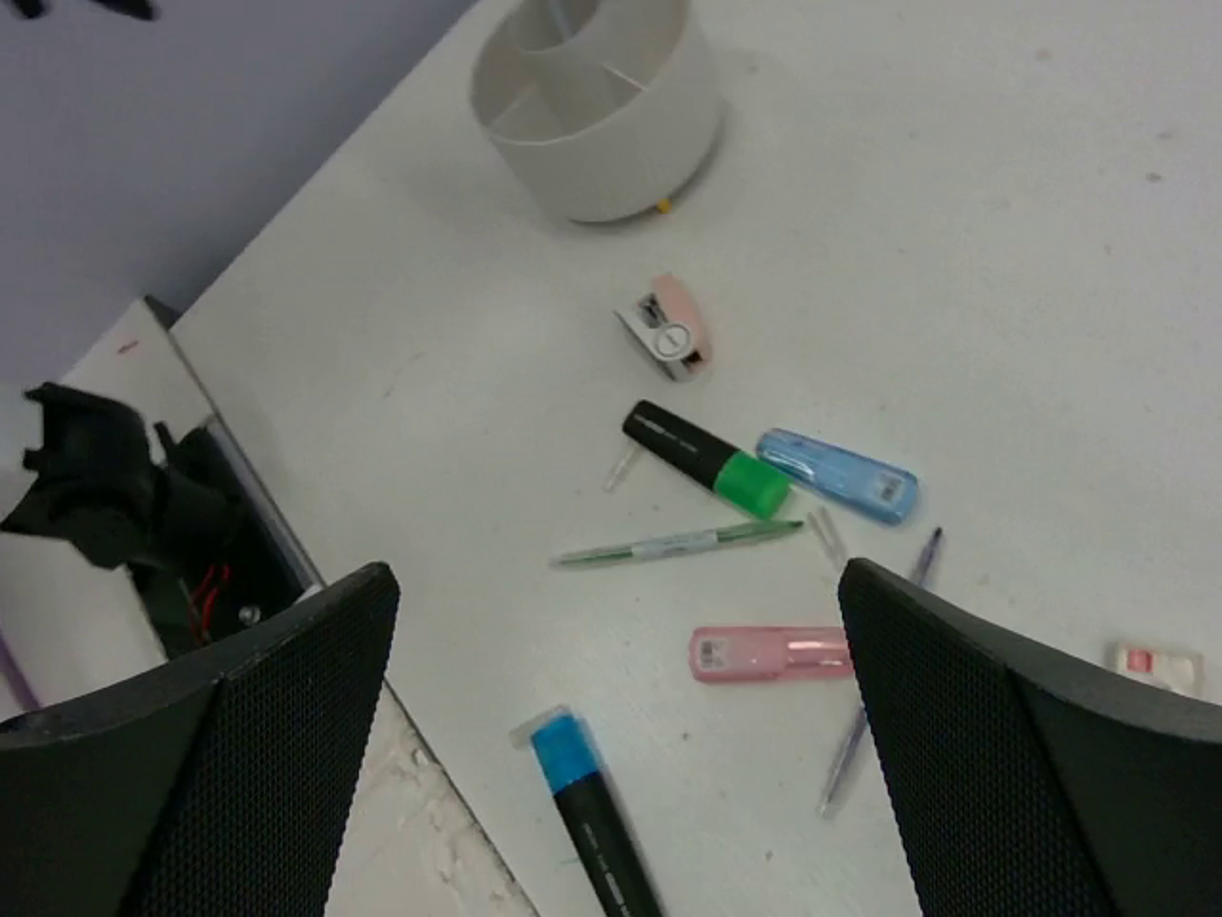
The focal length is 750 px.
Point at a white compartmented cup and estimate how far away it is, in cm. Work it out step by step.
Location: (596, 96)
Endpoints: (476, 110), (720, 110)
Span in the image = 720 − 476 = 244 px
Actual span ≈ 15.4 cm
Depth = focal length × actual span ÷ span in the image = 750 × 15.4 ÷ 244 = 47.3 cm
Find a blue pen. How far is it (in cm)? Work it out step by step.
Location: (875, 488)
Endpoints: (758, 442), (914, 504)
Span in the image = √((914 − 758)² + (504 − 442)²) = 168 px
Actual span ≈ 8.6 cm
Depth = focal length × actual span ÷ span in the image = 750 × 8.6 ÷ 168 = 38.4 cm
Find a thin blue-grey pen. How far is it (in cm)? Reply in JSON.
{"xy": [927, 558], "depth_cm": 35.8}
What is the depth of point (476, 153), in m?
0.596
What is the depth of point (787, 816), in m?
0.342
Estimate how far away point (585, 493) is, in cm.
44.5
